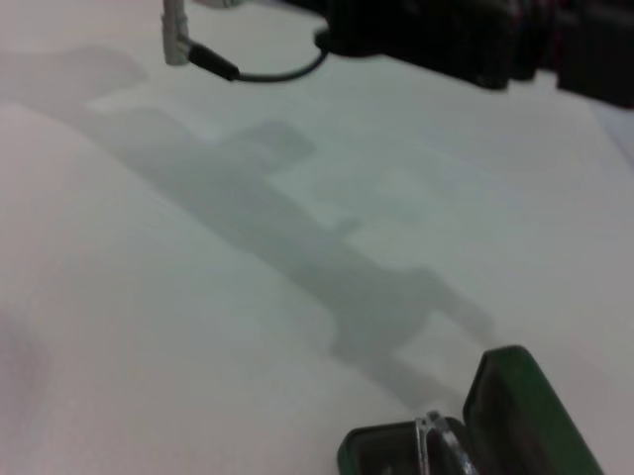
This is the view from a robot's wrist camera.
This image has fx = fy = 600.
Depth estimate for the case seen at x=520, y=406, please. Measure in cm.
23.2 centimetres
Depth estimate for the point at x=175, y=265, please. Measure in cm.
32.0 centimetres
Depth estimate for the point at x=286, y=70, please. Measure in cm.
50.4 centimetres
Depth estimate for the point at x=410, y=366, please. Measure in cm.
31.9 centimetres
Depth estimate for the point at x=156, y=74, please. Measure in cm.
44.2 centimetres
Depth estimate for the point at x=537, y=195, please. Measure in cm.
47.9 centimetres
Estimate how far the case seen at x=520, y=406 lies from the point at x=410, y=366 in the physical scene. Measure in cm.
9.2 centimetres
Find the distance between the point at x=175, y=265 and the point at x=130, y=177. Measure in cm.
7.3 centimetres
